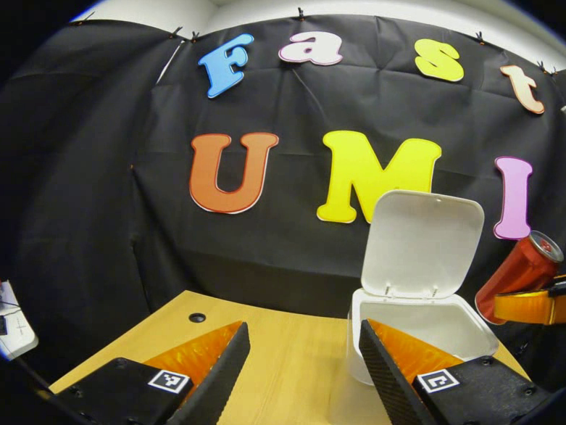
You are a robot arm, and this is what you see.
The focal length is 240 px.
Camera distance of the bin at 428,326? I need it in cm. 30.6
How much distance separates the camera from the spot at pixel 149,321? I need it in cm. 50.0
Which is closer to the camera if you compare the spot at pixel 472,170 and the spot at pixel 259,130? spot at pixel 472,170
Depth estimate for the spot at pixel 127,211, please. I need it in cm. 74.3
What is the distance between the camera and the spot at pixel 304,119? I need it in cm. 66.6
